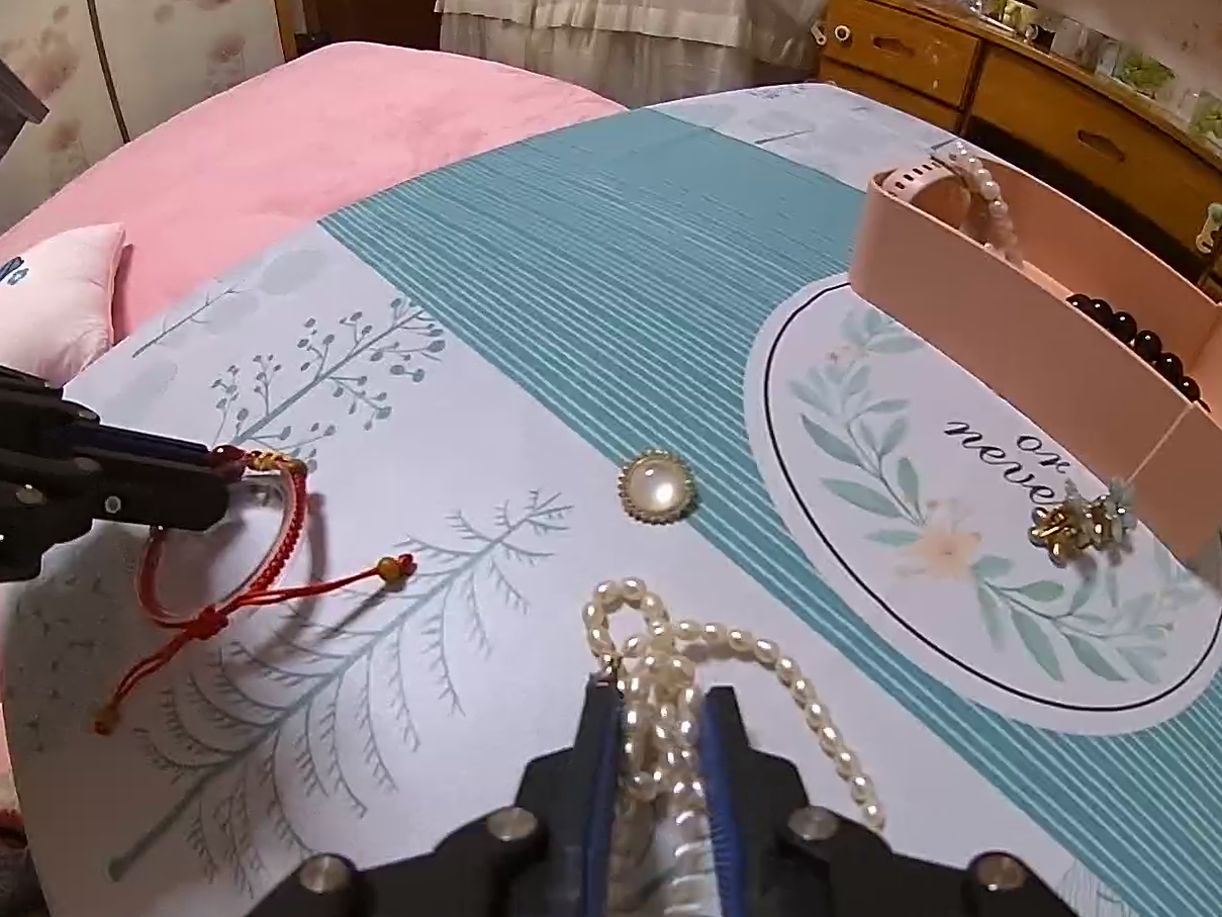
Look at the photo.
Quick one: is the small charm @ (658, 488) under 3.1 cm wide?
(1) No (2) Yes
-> 2
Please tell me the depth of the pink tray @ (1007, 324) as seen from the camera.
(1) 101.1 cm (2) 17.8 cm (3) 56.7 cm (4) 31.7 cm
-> 2
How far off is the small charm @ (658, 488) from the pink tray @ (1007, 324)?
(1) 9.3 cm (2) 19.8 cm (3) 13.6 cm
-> 3
